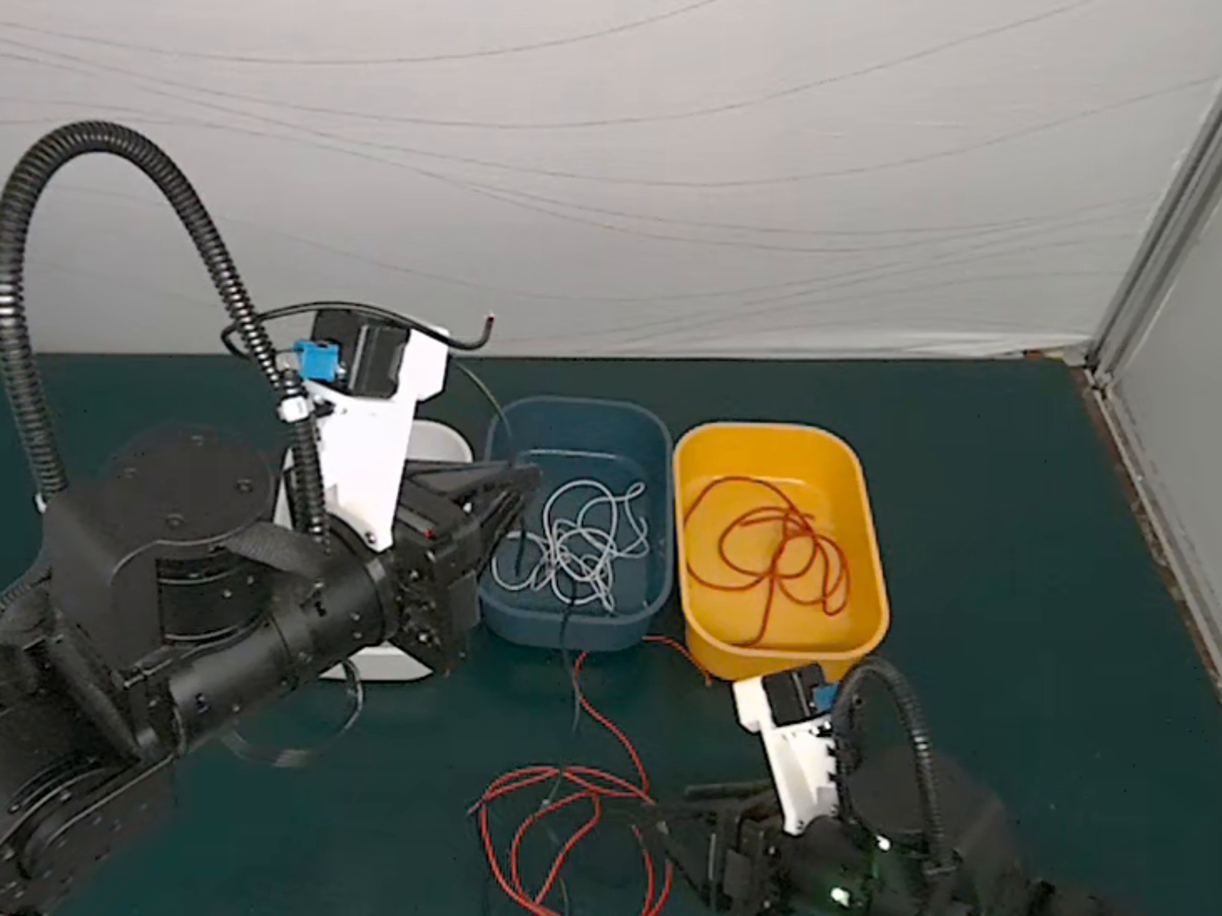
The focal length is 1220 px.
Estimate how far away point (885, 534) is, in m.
1.017
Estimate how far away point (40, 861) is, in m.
0.388
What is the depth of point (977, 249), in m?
1.176
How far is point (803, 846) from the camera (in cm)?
69.1
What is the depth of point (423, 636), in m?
0.502
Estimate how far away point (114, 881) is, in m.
0.413
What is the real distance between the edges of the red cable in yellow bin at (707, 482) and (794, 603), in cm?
13.8
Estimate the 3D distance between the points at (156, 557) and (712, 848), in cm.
44.2
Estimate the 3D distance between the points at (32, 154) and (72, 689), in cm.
19.3
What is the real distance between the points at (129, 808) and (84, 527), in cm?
9.6
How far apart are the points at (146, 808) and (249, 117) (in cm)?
76.8
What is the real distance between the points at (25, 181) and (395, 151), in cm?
74.4
